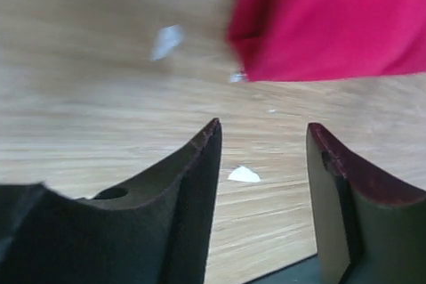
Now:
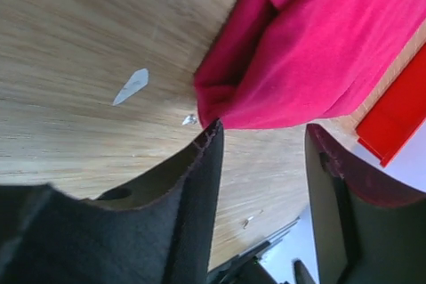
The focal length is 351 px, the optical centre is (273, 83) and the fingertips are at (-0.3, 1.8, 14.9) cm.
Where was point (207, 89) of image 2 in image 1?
[239, 42]
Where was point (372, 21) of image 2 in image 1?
out of view
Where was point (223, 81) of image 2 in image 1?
[251, 33]
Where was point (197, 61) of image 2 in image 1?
[226, 17]
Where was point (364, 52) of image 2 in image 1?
out of view
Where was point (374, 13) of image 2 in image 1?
out of view
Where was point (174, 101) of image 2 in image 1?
[214, 59]
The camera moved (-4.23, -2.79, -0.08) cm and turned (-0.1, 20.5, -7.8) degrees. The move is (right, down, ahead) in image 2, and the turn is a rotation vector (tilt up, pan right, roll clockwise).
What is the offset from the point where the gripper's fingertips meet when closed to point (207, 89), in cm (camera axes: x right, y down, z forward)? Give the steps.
Match in image 1: (239, 42)
Lens distortion: small
Without the rotation = (239, 42) rotated by (0.1, -20.5, 7.8) degrees = (109, 23)
Shift in x = 109 - 207 = -98 px
Pixels from centre = 109 - 273 = -164 px
Depth = (focal length * move right - pixels from centre * move ahead) / shift = (351 * (-4.23) - (-164) * (-0.08)) / (-98) = (-1484.73 - 13.12) / (-98) = -1497.85 / (-98) = 15.3 cm
Right of the camera = (x - centre x) * depth / focal length = (207 - 273) * 15.3 / 351 = -2.9 cm
Down from the camera = (y - centre y) * depth / focal length = (89 - 83) * 15.3 / 351 = 0.3 cm
Offset = (right, down, depth) - fingertips = (-2.9, 0.3, 15.3) - (-0.3, 1.8, 14.9) = (-2.6, -1.5, 0.4) cm
Would closing now pinch that exact spot? maybe
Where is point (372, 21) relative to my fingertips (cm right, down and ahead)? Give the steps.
Match in image 1: out of view, so can't triangulate
Estimated depth: about 19.6 cm
Right of the camera = (x - centre x) * depth / focal length = (372 - 273) * 19.6 / 351 = 5.5 cm
Down from the camera = (y - centre y) * depth / focal length = (21 - 83) * 19.6 / 351 = -3.5 cm
Offset = (right, down, depth) - fingertips = (5.5, -3.5, 19.6) - (-0.3, 1.8, 14.9) = (5.8, -5.3, 4.7) cm
Would closing now pinch that exact spot? no
